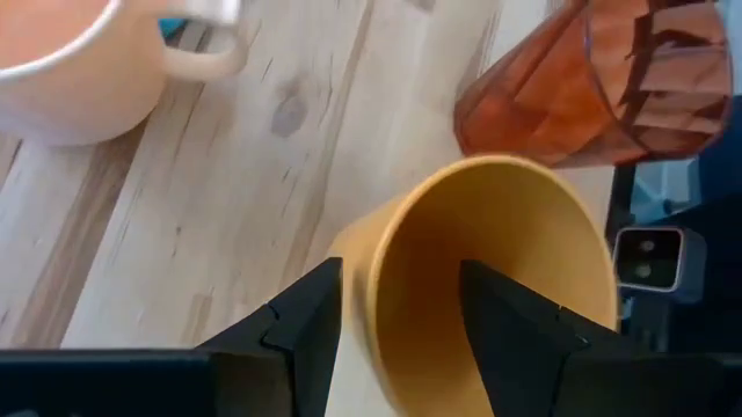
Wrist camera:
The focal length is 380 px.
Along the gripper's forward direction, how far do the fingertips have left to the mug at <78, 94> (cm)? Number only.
3.3
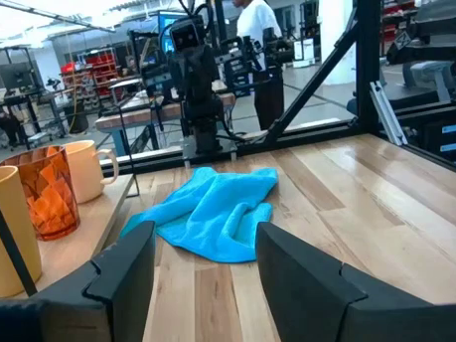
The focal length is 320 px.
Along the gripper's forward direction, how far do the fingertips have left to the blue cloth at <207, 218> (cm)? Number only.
33.4
